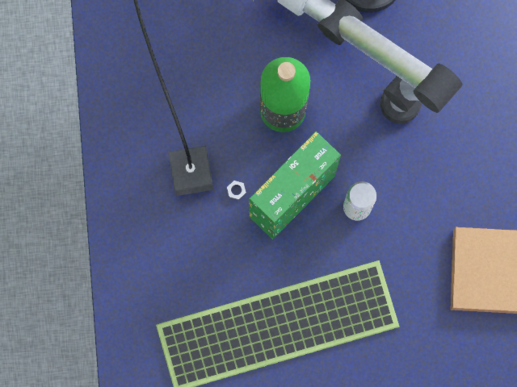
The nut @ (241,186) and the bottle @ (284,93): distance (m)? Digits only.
0.3

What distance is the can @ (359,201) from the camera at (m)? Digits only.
2.9

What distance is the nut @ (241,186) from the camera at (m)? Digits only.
3.0

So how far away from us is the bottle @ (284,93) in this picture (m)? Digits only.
2.8

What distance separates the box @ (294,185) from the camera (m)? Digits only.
2.8

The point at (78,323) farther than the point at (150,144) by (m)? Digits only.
0.9

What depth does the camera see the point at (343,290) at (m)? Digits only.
3.0

